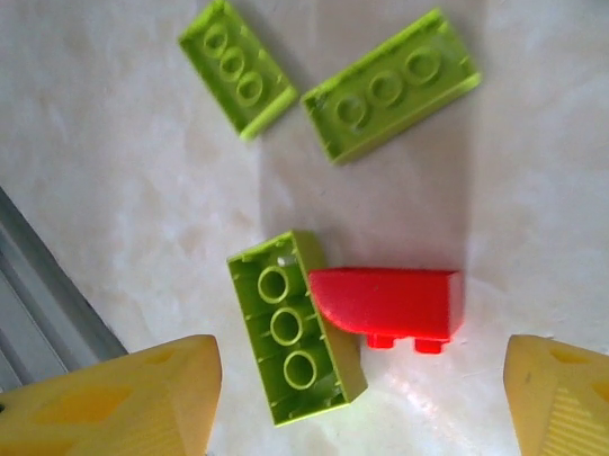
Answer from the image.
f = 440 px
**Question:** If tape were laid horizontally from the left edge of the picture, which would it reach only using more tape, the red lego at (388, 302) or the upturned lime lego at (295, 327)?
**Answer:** the red lego

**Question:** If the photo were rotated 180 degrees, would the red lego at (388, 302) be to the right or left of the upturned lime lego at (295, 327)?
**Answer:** left

